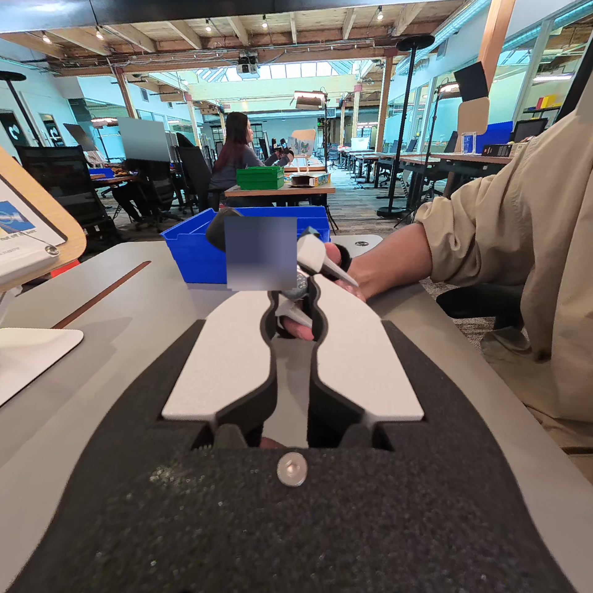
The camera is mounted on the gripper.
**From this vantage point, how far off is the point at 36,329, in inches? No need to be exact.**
15 inches.

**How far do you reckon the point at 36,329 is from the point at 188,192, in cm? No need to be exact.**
358 centimetres.

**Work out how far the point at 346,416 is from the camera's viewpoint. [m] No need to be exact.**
0.07 metres.

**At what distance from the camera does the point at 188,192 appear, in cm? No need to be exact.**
343 centimetres.

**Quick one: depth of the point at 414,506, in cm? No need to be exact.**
4 centimetres.

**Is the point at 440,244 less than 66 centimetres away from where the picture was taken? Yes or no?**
Yes.

